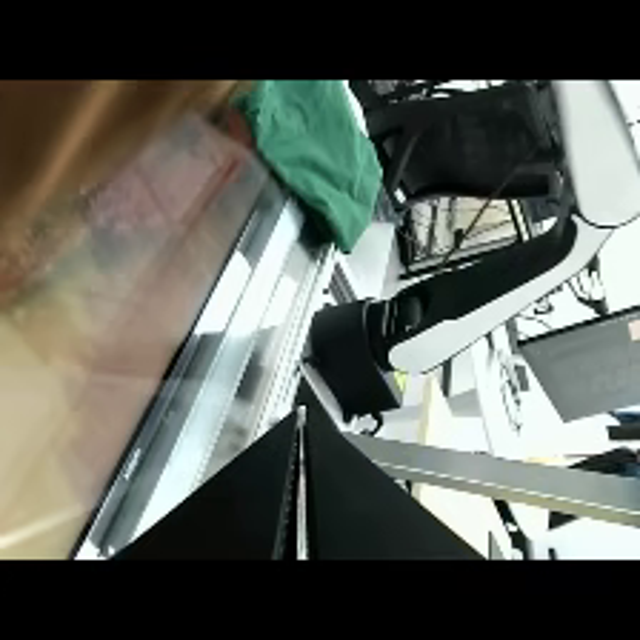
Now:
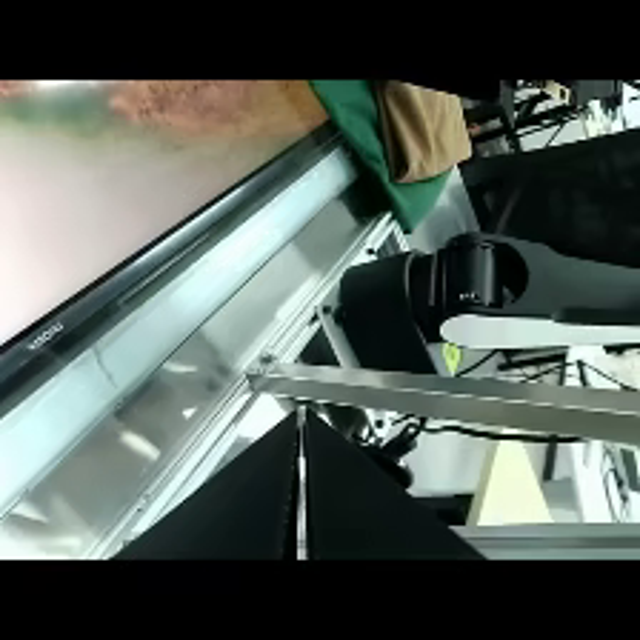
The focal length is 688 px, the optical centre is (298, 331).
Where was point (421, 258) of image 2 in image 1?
[375, 304]
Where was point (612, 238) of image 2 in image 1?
[498, 175]
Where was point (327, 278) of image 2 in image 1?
[299, 327]
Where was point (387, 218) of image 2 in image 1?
[331, 251]
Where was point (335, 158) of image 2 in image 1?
[288, 211]
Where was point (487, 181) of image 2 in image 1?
[385, 130]
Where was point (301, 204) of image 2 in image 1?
[271, 268]
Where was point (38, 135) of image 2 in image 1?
[101, 307]
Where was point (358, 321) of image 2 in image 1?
[328, 361]
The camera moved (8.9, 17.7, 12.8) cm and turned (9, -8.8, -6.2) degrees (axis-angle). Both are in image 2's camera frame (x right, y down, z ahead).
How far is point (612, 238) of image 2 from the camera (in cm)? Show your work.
Match in image 1: (498, 175)
Lens distortion: small
With the camera's turn undone = (498, 175) rotated by (-9, 8.8, 6.2) degrees = (624, 309)
Disparity in y = 309 - 238 = 71 px
Pixels from centre = 309 - 331 = -22 px
Depth = (focal length × move down - pixels from centre × move ahead) / disparity = (688 × 17.7 - (-22) × 12.8) / 71 = (12177.6 - (-281.6)) / 71 = 12459.2 / 71 = 175.5 cm
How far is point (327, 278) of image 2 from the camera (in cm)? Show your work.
Match in image 1: (299, 327)
Lens distortion: small
With the camera's turn undone = (299, 327) rotated by (-9, 8.8, 6.2) degrees = (401, 442)
Disparity in y = 442 - 278 = 164 px
Pixels from centre = 442 - 331 = 111 px
Depth = (focal length × move down - pixels from centre × move ahead) / disparity = (688 × 17.7 - 111 × 12.8) / 164 = (12177.6 - 1420.8) / 164 = 10756.8 / 164 = 65.6 cm
